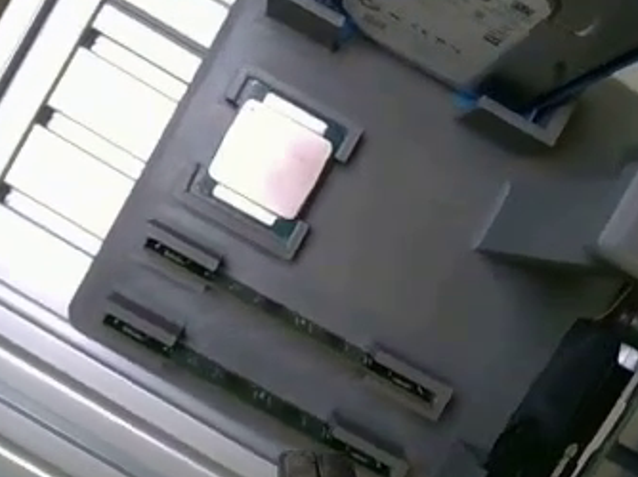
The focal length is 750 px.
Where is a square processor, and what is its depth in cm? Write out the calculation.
Location: (274, 155)
Edge pixels: (249, 201), (297, 110)
Apparent size = sqrt((297 - 249)^2 + (201 - 110)^2) = 103 px
True size ≈ 4.3 cm
Depth = focal length * true size / apparent size = 750 * 4.3 / 103 = 31.3 cm
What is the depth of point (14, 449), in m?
0.344
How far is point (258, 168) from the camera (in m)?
0.312
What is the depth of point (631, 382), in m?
0.253
